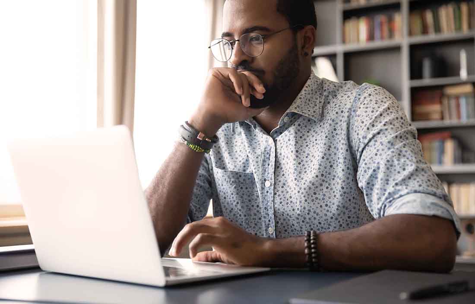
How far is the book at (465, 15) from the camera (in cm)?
379.1
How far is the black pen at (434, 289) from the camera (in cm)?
64.0
